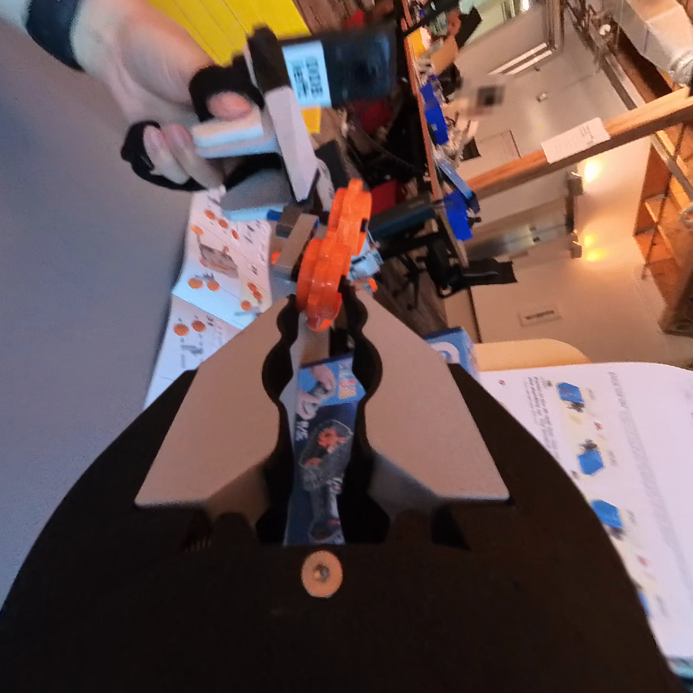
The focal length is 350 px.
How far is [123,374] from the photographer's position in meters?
0.276

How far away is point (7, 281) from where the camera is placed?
0.219m

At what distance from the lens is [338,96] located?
257 millimetres

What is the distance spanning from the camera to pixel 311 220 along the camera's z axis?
163mm

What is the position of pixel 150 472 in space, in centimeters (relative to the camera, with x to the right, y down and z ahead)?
(-3.8, 2.4, 6.8)

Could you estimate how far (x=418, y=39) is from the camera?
10.344ft

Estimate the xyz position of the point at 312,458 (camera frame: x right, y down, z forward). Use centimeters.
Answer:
(-4.3, 12.9, 42.4)

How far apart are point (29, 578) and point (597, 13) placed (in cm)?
694.4

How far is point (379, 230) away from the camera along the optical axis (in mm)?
761

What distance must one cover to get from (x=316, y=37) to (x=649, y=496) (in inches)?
21.02

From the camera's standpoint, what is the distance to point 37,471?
21.8 centimetres

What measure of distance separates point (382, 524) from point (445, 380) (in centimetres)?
31.0

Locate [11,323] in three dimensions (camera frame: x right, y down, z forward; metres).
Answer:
(-0.219, -0.016, 0.217)

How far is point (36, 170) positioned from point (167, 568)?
329 mm

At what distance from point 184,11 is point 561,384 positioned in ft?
1.998

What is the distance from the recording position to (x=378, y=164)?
3.193 meters

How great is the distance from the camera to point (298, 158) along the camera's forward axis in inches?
6.32
